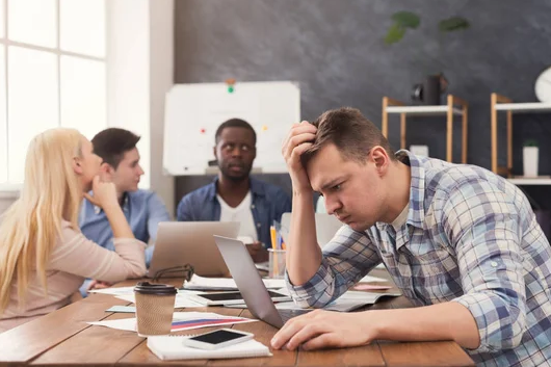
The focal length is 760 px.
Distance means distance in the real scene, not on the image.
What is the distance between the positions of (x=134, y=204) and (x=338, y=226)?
1.35 metres

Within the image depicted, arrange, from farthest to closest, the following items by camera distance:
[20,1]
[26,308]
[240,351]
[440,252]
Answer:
[20,1]
[26,308]
[440,252]
[240,351]

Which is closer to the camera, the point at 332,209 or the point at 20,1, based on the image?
the point at 332,209

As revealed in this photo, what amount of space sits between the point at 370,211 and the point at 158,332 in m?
0.52

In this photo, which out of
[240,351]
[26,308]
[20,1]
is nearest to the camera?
[240,351]

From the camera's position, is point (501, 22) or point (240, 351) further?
point (501, 22)

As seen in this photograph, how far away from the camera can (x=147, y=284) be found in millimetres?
1454

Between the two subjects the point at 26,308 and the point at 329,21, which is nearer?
the point at 26,308

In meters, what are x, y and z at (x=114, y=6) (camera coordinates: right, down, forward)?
(-1.00, -1.10, 4.76)

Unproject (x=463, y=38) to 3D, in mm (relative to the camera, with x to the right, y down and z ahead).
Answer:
(1159, -893, 4702)

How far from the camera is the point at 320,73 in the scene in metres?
4.91

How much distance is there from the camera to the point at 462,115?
4703mm

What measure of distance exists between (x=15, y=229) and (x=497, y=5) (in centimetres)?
339

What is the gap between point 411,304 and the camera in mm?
1893

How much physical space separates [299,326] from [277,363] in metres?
0.12

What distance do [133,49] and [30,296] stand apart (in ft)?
8.76

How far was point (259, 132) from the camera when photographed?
4.65 metres

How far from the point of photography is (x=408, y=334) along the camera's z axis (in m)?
1.35

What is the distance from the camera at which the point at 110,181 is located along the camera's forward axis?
370 centimetres

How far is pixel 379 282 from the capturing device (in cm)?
244

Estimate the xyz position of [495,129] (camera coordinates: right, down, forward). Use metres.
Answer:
(1.22, -0.30, 4.24)

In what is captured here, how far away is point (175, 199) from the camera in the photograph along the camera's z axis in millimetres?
5095

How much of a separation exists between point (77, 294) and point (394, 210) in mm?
1298
